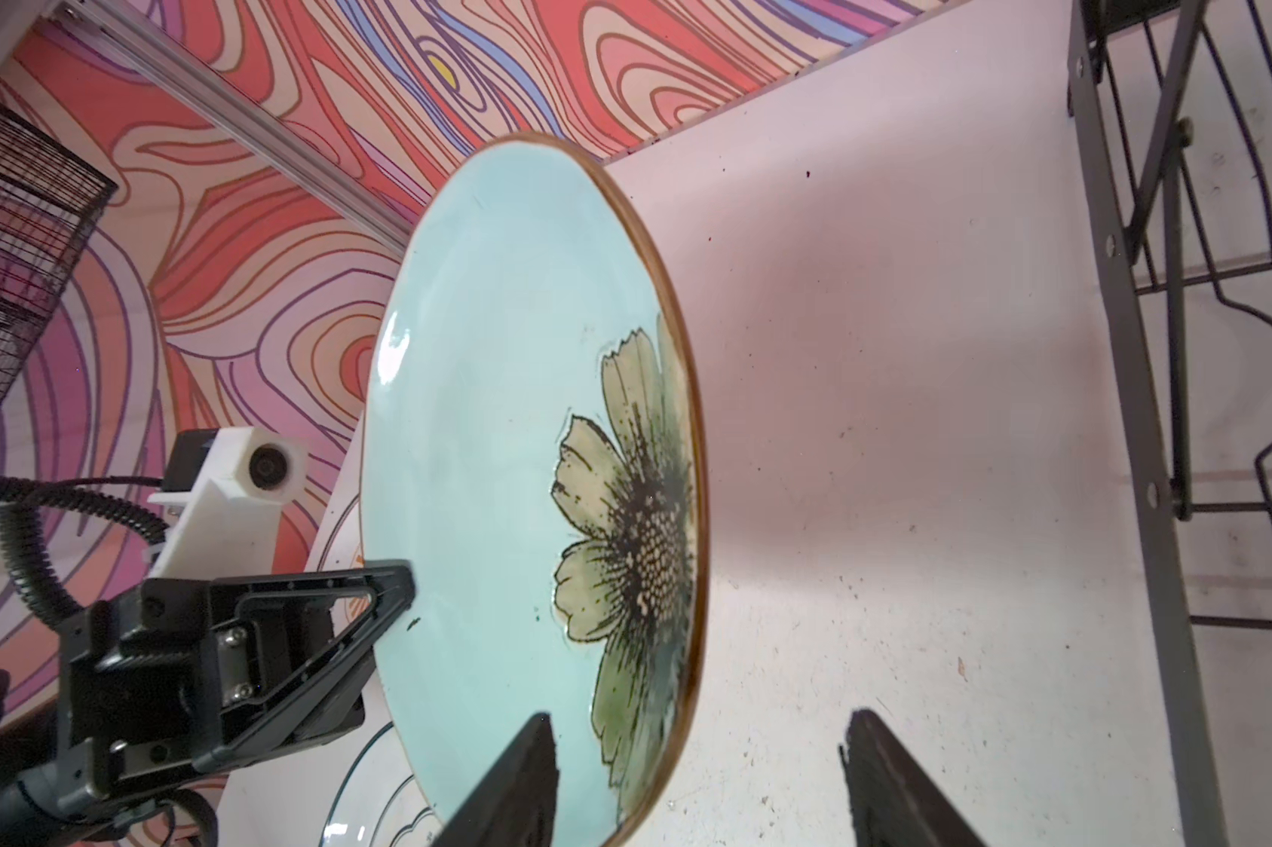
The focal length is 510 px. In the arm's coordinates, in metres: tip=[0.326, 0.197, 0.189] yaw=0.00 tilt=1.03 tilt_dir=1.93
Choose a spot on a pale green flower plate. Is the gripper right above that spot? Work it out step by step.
Pale green flower plate: pixel (533, 472)
Going straight down, the gripper lands at: (724, 744)
Error right in the image ≈ -0.068 m
Error up in the image ≈ 0.068 m
Image right, in the arm's axes = (cos(yaw), sin(yaw)) = (cos(0.00), sin(0.00)) = (1.000, 0.000)
Image up, in the arm's axes = (-sin(yaw), cos(yaw)) = (0.000, 1.000)
Move = error right * image right + error up * image up = -0.068 * (1.000, 0.000) + 0.068 * (0.000, 1.000) = (-0.068, 0.068) m
New position = tip + move = (0.326, 0.197) + (-0.068, 0.068) = (0.258, 0.265) m
Distance to move = sqrt((-0.068)^2 + 0.068^2) = 0.096 m
Lined up (within 0.02 m)? 0.096 >= 0.02, so no
